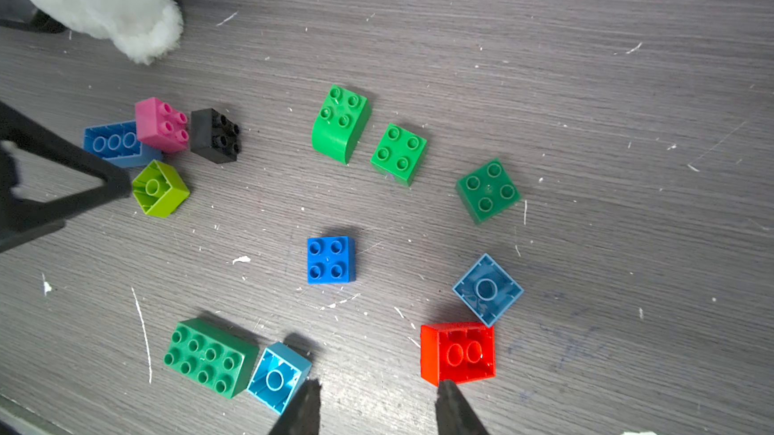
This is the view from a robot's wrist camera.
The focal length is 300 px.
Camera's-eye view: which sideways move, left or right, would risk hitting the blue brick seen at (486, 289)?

Right.

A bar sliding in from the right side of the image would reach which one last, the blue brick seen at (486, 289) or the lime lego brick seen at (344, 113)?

The lime lego brick.

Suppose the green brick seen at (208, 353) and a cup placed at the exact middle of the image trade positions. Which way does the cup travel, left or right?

Left.

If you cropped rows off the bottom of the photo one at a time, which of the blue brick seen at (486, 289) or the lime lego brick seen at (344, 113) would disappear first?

The blue brick.

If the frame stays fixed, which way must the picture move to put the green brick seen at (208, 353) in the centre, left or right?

Right.

